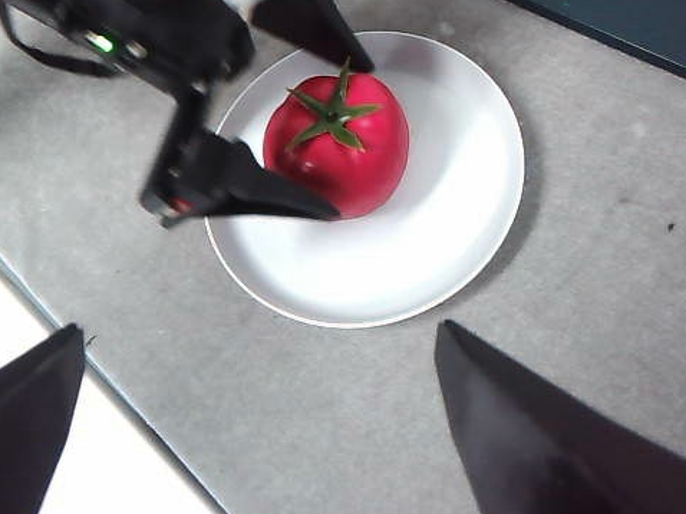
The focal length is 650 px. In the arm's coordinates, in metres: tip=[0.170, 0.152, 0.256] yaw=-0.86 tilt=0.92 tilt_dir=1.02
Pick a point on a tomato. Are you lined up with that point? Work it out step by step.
Tomato: pixel (336, 148)
Where the gripper would land if it went straight down: (432, 461)
Gap right in the image ≈ -0.021 m
Gap up in the image ≈ 0.138 m
Image right, in the arm's axes = (cos(yaw), sin(yaw)) = (cos(-0.86), sin(-0.86)) = (0.652, -0.758)
Image up, in the arm's axes = (-sin(yaw), cos(yaw)) = (0.758, 0.652)
Move = gap right · image right + gap up · image up = -0.021 · (0.652, -0.758) + 0.138 · (0.758, 0.652) = (0.091, 0.106) m
New position = tip + move = (0.170, 0.152) + (0.091, 0.106) = (0.261, 0.258) m
Distance to move = √(0.091² + 0.106²) = 0.140 m
Lined up (within 0.02 m)? 0.140 ≥ 0.02, so no
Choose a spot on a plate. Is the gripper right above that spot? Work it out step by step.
Plate: pixel (448, 234)
Where the gripper would land if it went straight down: (432, 461)
Gap right in the image ≈ 0.024 m
Gap up in the image ≈ 0.112 m
Image right, in the arm's axes = (cos(yaw), sin(yaw)) = (cos(-0.86), sin(-0.86)) = (0.652, -0.758)
Image up, in the arm's axes = (-sin(yaw), cos(yaw)) = (0.758, 0.652)
Move = gap right · image right + gap up · image up = 0.024 · (0.652, -0.758) + 0.112 · (0.758, 0.652) = (0.101, 0.055) m
New position = tip + move = (0.170, 0.152) + (0.101, 0.055) = (0.271, 0.207) m
Distance to move = √(0.101² + 0.055²) = 0.115 m
Lined up (within 0.02 m)? 0.115 ≥ 0.02, so no
